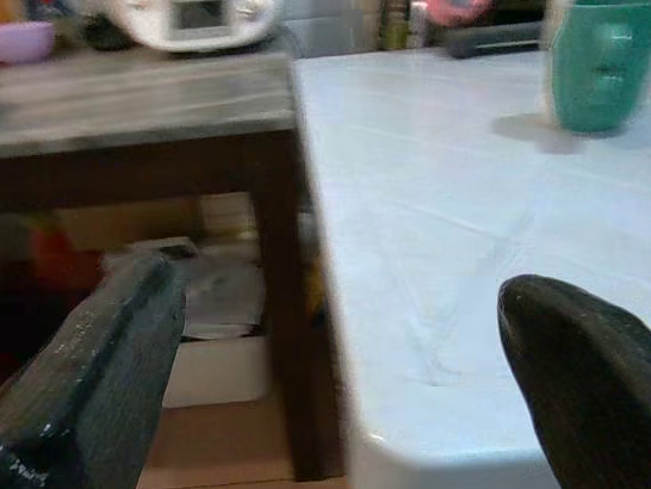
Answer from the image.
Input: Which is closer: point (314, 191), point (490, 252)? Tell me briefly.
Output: Pretty sure it's point (490, 252).
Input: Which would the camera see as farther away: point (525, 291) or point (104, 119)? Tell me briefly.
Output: I'd go with point (104, 119).
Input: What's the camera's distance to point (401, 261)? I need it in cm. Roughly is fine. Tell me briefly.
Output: 26 centimeters, roughly.
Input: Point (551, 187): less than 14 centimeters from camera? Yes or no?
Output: no
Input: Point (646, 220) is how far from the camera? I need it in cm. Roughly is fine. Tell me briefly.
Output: The depth is 28 centimeters.
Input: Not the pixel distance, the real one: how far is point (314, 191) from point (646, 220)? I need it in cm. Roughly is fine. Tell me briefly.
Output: That's roughly 21 centimeters.
